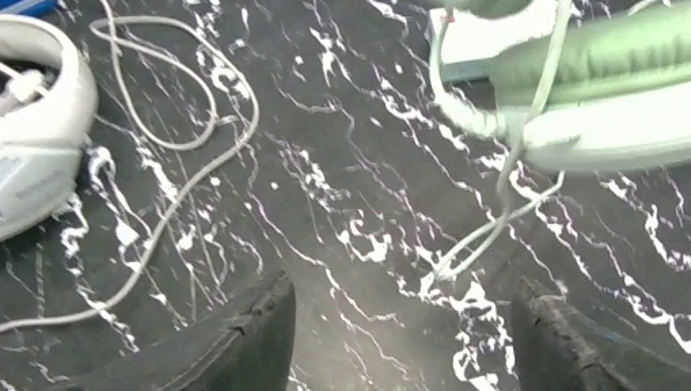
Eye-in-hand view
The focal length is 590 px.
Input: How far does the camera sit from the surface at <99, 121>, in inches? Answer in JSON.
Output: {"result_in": 20.9}
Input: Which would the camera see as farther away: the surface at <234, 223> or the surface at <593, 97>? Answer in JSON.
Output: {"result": "surface at <234, 223>"}
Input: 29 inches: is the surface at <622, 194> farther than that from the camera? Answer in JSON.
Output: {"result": false}
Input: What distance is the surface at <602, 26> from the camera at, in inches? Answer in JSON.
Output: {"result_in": 7.1}
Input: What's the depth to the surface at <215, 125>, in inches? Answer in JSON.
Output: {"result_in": 20.5}
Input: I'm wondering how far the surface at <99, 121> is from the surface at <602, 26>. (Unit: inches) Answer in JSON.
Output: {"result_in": 17.9}
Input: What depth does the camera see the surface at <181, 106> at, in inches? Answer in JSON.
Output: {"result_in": 20.9}
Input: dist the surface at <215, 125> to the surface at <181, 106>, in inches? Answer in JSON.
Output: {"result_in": 1.5}
